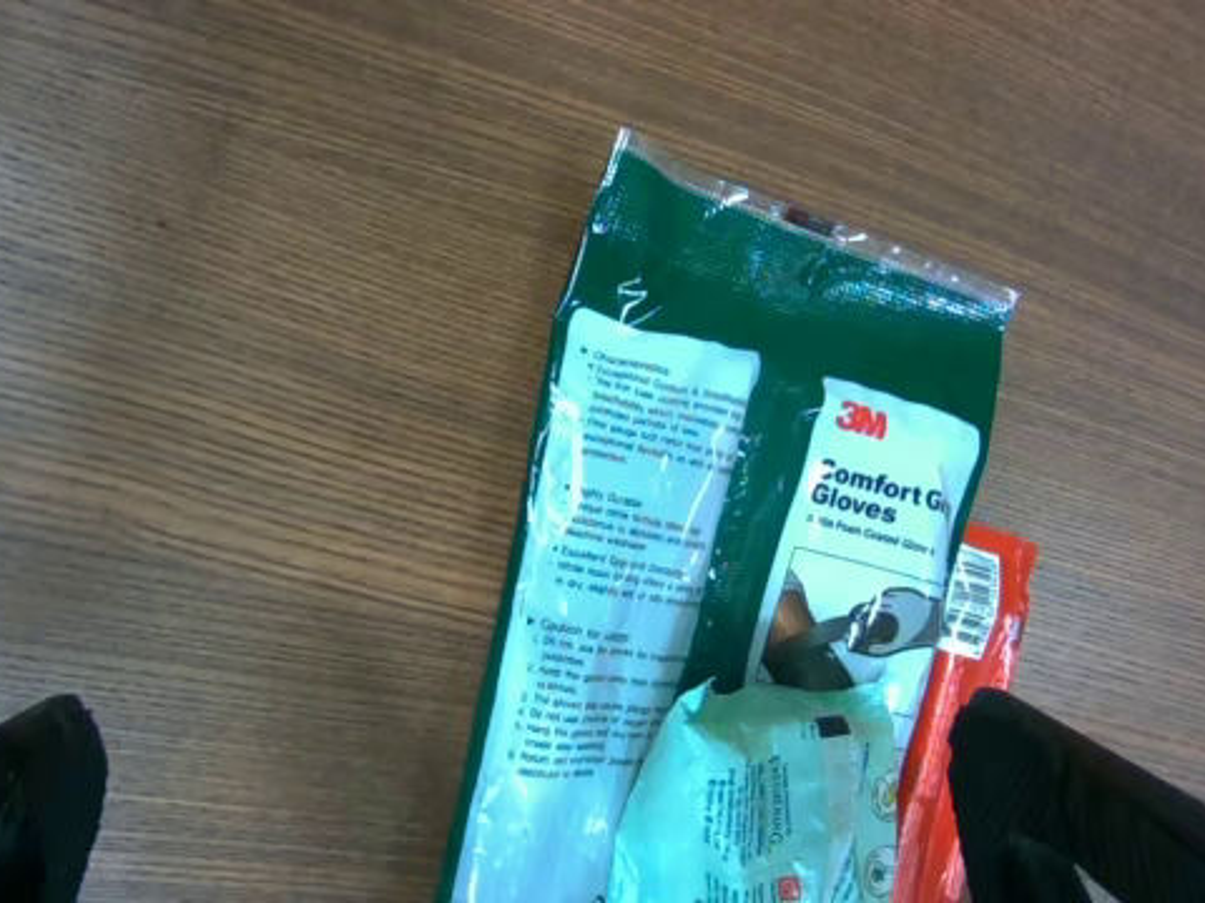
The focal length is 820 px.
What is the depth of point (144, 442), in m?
0.186
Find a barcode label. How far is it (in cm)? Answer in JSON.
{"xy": [975, 575], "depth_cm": 23.8}
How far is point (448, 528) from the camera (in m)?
0.205
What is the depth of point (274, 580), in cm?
19.5
